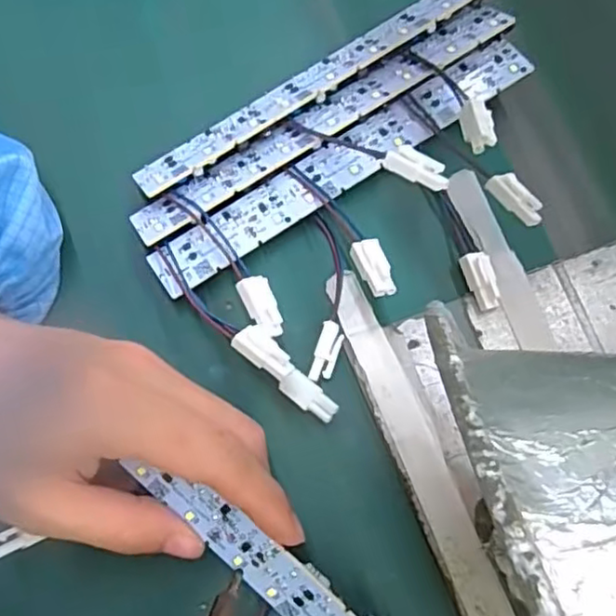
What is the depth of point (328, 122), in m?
0.28
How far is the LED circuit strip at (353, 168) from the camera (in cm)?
28.1
